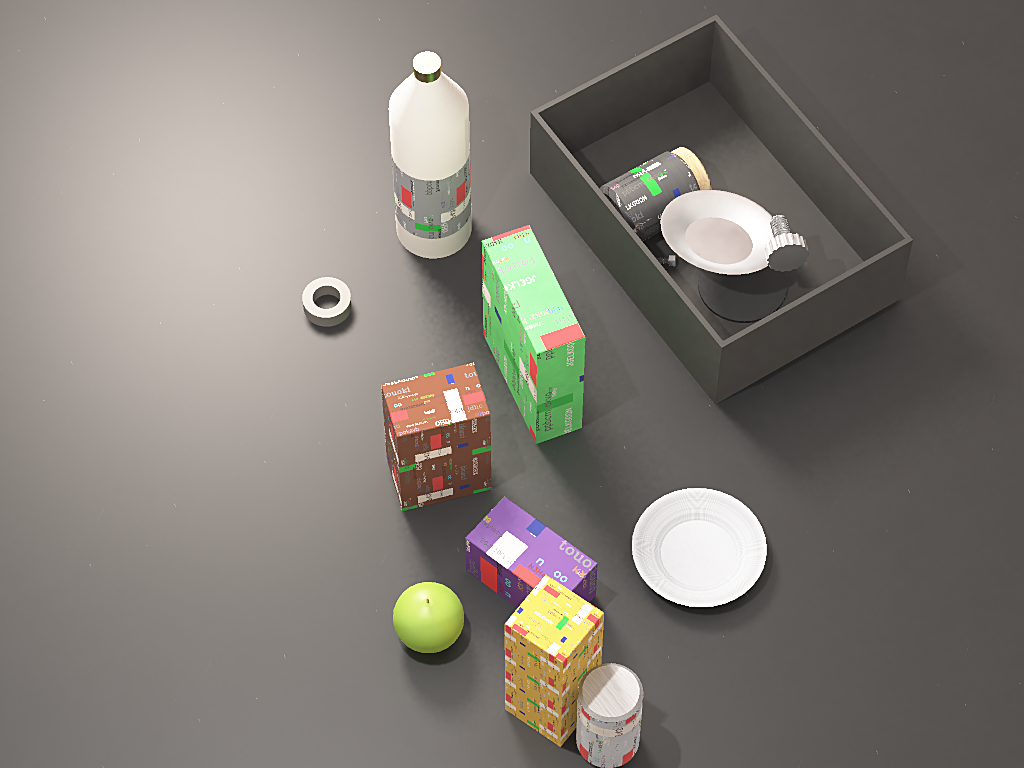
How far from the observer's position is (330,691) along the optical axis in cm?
301.4

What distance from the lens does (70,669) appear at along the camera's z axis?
3.028 metres

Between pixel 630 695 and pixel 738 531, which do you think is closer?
pixel 630 695

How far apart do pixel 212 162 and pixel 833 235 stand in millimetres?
736

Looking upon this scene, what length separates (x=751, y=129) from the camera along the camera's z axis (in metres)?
3.390

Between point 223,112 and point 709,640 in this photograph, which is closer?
point 709,640

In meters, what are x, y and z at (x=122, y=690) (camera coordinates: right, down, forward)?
(-0.412, 0.324, 3.015)

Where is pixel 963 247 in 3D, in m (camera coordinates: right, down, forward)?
(0.524, -0.158, 3.308)

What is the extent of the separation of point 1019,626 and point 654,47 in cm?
79.5

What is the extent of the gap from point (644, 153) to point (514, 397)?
37.2 centimetres

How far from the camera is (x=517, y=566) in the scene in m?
3.007

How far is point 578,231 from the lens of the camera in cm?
331.5

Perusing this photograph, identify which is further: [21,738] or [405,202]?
[405,202]

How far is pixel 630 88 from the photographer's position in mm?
3337

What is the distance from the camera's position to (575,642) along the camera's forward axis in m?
2.820

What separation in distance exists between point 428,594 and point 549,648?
0.733ft

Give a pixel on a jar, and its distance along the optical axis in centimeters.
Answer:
(655, 189), 325.5 centimeters

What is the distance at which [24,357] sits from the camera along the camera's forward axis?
10.601 feet

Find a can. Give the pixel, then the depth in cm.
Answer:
[609,715], 286.6 cm
